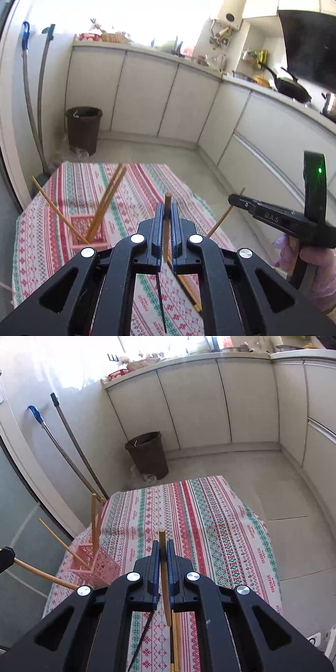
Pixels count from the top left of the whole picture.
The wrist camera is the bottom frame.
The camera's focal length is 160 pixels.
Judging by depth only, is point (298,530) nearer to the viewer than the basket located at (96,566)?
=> No
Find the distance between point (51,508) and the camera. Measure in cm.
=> 45.3 cm
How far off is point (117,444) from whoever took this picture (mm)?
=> 1069 mm
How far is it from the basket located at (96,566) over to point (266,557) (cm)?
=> 37.0 cm
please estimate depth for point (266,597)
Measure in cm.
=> 23.0 cm
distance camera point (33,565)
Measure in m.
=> 0.344 m
